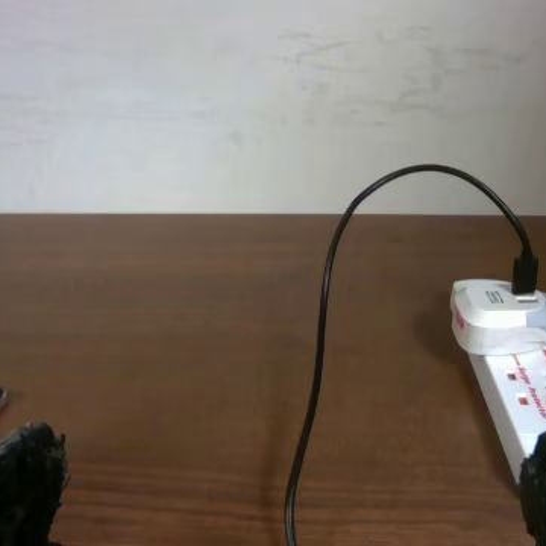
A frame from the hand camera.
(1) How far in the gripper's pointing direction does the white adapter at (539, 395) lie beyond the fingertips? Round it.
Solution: 0.18 m
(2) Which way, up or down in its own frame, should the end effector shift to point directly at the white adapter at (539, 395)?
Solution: Down
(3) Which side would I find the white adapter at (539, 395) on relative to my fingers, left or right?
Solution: Right
